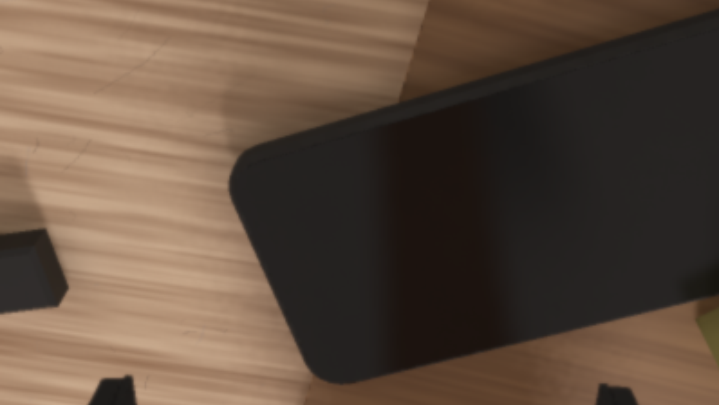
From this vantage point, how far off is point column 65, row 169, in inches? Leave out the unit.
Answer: 9.3
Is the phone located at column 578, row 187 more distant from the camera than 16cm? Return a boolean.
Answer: true
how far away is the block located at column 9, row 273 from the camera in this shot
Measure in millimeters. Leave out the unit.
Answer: 238
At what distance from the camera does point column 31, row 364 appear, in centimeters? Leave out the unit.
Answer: 26.8
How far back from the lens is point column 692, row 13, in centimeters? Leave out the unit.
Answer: 20.7
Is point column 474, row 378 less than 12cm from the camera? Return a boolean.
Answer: false
